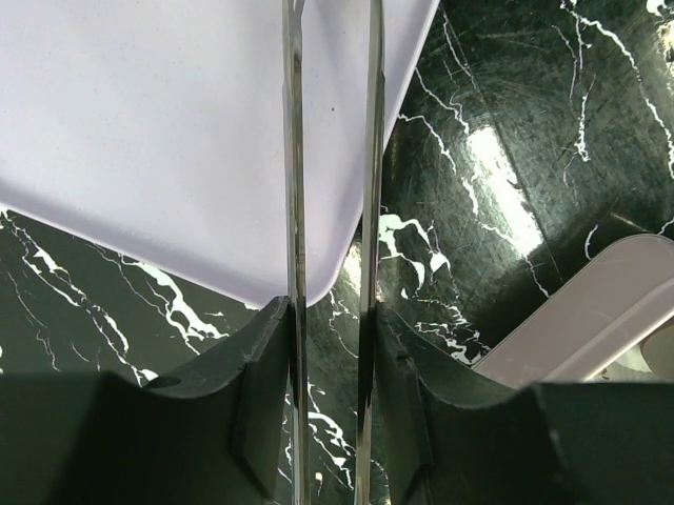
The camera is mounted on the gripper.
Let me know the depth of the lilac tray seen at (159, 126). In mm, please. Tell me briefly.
Roughly 202 mm.
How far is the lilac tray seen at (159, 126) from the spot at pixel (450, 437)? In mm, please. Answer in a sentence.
I get 201 mm.
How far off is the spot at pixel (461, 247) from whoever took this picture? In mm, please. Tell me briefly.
199 mm from the camera.
